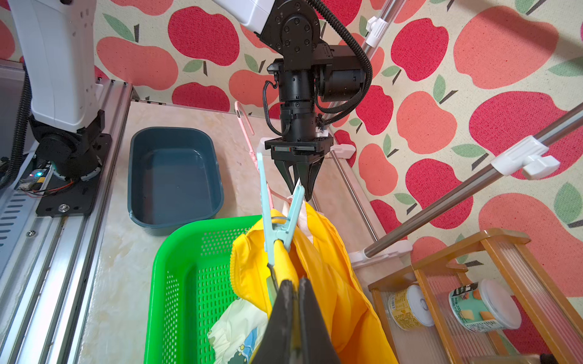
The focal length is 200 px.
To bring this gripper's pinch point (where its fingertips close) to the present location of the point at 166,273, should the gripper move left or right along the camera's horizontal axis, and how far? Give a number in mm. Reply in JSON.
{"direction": "left", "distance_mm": 193}

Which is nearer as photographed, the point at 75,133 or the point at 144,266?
the point at 75,133

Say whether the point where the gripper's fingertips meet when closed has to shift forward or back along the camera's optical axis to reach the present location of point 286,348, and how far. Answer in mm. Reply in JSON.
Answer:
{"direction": "back", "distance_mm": 35}

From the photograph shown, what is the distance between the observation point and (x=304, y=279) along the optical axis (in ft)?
0.267

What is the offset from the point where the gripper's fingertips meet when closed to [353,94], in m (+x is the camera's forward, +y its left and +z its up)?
(0.196, -0.086, 0.159)

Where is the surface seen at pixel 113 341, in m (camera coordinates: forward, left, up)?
(0.305, 0.269, -0.231)

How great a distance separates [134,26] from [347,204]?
0.749m

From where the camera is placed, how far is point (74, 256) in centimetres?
34.8

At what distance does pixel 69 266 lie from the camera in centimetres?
33.6

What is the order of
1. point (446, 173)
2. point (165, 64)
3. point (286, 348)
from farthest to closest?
point (165, 64) > point (446, 173) > point (286, 348)

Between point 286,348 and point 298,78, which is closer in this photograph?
point 286,348

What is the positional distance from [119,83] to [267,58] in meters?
0.446

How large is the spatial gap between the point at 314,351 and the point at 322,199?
1.938 ft

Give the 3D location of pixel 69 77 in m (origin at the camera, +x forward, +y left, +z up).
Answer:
(0.250, 0.275, 0.112)

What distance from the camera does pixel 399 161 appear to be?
65.4cm

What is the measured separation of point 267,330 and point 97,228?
1.561 feet

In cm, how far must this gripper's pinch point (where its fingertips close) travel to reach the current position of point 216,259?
37.4

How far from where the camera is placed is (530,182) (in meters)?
0.408

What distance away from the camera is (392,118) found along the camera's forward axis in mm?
675

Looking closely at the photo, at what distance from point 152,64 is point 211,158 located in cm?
34.7

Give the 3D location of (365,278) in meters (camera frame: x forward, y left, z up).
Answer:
(0.519, -0.184, -0.243)

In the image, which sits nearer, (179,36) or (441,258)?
(441,258)

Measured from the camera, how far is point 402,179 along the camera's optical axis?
0.644 meters

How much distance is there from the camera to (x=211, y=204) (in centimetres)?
48.7

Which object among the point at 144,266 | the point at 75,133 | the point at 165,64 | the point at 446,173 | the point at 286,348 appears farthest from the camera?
the point at 165,64

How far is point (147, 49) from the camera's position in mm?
564

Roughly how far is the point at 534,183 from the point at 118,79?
1.054m
